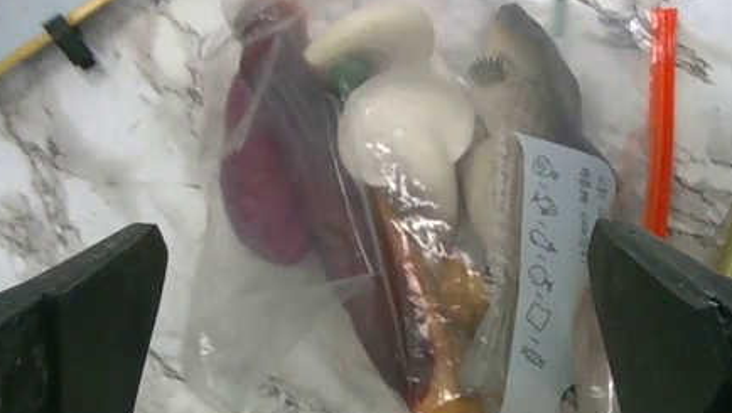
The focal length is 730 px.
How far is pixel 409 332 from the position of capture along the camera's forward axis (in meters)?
0.302

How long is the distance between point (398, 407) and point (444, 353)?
84 mm

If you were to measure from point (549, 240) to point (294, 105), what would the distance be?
0.131 metres

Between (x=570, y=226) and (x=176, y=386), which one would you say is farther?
(x=176, y=386)

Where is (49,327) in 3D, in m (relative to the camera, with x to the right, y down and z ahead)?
(-0.043, 0.016, 0.104)

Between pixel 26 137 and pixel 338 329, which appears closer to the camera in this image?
pixel 338 329

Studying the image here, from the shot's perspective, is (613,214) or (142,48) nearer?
(613,214)

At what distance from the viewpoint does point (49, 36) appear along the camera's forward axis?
1.460 ft

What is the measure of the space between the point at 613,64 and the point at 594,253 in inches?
10.98

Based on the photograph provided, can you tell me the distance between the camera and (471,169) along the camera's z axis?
331 mm

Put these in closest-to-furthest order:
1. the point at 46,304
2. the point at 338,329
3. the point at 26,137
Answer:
the point at 46,304, the point at 338,329, the point at 26,137

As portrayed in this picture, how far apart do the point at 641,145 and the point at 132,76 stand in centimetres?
30.4

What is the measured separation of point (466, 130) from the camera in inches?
13.29

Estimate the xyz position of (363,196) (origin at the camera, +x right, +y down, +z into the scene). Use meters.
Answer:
(-0.001, -0.005, 0.331)

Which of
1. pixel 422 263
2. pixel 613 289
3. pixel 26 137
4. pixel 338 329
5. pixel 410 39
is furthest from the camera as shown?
pixel 26 137

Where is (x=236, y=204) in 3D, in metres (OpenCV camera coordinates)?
(-0.061, -0.001, 0.353)

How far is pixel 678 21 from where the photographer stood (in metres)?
0.396

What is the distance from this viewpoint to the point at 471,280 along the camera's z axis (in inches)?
12.06

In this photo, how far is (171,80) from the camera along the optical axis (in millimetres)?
449

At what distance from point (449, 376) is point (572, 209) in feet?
0.306

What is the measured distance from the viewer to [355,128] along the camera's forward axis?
0.337 meters

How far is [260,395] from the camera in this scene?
38.3cm

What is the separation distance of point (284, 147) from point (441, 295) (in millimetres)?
101
